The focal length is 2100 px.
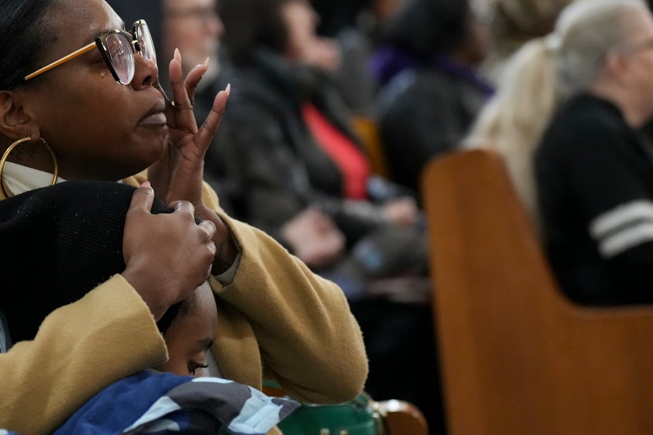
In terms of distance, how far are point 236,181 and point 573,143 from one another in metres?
1.17

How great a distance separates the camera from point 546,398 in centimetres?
534

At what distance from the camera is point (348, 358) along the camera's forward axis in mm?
2778

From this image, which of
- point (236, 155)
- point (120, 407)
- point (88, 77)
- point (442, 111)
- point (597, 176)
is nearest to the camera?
point (120, 407)

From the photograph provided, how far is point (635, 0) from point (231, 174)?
1.27 metres

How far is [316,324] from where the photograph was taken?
273 cm

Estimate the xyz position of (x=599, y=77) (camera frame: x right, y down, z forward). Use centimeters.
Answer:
(71, -37, 551)

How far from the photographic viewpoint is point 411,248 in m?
6.28

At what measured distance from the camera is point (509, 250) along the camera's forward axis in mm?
5374

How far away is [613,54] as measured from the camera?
546cm

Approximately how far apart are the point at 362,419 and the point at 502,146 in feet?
8.57

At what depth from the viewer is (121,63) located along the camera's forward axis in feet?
8.27

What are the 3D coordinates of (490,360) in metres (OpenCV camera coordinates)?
(0.42, 0.37, 5.41)

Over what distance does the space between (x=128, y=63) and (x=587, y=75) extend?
313 cm

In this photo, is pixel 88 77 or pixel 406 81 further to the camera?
pixel 406 81

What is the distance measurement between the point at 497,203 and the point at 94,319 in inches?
131

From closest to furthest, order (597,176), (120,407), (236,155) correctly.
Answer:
(120,407) < (597,176) < (236,155)

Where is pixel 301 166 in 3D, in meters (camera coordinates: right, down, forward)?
(-0.08, -0.16, 6.38)

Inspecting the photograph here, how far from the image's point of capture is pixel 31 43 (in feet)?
8.06

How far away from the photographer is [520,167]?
5649 millimetres

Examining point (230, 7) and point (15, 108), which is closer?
point (15, 108)

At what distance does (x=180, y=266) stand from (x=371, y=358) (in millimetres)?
3881

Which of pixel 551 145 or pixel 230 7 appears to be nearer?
pixel 551 145
